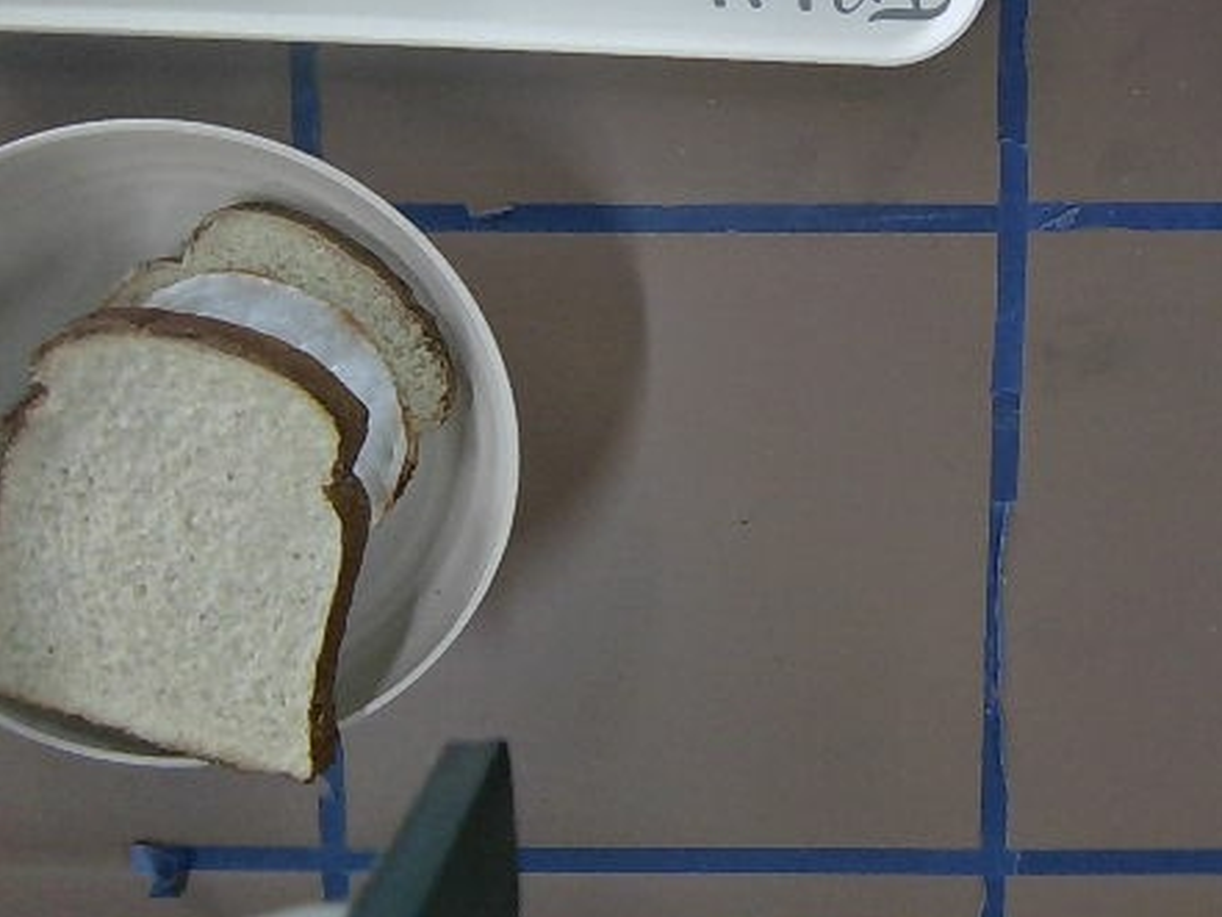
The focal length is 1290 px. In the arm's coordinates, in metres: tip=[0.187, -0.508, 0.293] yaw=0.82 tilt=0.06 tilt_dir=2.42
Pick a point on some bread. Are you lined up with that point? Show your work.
Bread: pixel (181, 508)
Spot straight below the gripper: (839, 416)
Offset right in the picture ≈ -0.189 m
Offset up in the picture ≈ -0.008 m
Picture right, in the arm's axes = (cos(yaw), sin(yaw)) = (cos(0.82), sin(0.82)) = (0.682, 0.731)
Picture up, in the arm's axes = (-sin(yaw), cos(yaw)) = (-0.731, 0.682)
Move = offset right * picture right + offset up * picture up = -0.189 * (0.682, 0.731) + (-0.008) * (-0.731, 0.682) = (-0.123, -0.144) m
Goal = tip + move = (0.187, -0.508) + (-0.123, -0.144) = (0.064, -0.652) m
Distance to move = sqrt((-0.123)^2 + (-0.144)^2) = 0.189 m
Lined up (within 0.02 m)? 0.189 >= 0.02, so no
